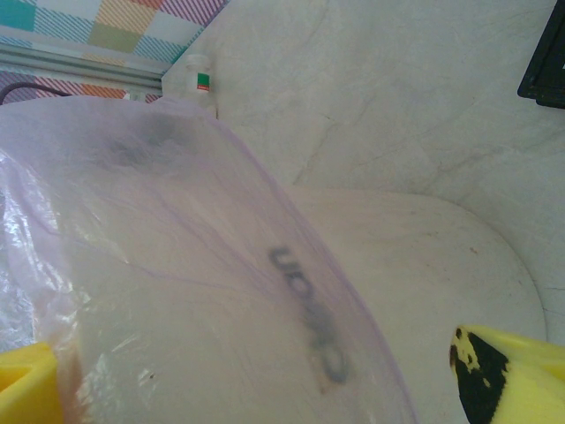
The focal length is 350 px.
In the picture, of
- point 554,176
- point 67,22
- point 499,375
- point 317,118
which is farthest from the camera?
point 67,22

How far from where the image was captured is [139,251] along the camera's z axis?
0.100m

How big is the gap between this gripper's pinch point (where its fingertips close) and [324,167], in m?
0.347

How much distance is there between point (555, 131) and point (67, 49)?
83.4 cm

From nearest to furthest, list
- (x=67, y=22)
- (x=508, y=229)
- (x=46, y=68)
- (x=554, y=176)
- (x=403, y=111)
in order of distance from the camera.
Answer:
(x=554, y=176) → (x=508, y=229) → (x=403, y=111) → (x=67, y=22) → (x=46, y=68)

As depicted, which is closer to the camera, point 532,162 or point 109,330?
point 109,330

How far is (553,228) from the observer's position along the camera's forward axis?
24.8cm

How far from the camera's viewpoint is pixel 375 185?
14.38 inches

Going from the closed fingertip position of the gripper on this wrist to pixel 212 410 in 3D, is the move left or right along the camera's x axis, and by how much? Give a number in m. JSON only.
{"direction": "left", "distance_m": 0.017}

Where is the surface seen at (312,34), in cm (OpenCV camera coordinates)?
(4.2, -22.2, 42.8)

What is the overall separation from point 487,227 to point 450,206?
0.032 meters

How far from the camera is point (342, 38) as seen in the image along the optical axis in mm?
389

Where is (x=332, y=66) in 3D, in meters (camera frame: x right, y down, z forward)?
(0.063, -0.171, 0.404)

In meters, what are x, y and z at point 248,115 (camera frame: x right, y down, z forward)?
(-0.047, -0.154, 0.544)

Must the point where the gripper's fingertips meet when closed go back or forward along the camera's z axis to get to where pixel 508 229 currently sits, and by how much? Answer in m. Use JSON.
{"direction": "forward", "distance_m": 0.178}

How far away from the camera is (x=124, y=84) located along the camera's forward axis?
82.4 centimetres

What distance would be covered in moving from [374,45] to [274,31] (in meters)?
0.186

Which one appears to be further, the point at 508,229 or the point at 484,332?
the point at 508,229

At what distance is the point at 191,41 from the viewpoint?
72.0cm

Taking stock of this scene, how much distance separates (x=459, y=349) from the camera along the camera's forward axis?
9.0cm

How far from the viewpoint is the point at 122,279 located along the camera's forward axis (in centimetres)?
9.0

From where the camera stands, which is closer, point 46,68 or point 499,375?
point 499,375

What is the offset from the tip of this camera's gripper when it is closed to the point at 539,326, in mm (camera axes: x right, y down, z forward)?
(180, 44, 146)

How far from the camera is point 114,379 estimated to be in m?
0.074

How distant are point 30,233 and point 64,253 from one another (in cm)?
1.5

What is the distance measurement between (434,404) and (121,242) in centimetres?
13.5

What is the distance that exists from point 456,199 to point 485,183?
1.05 inches
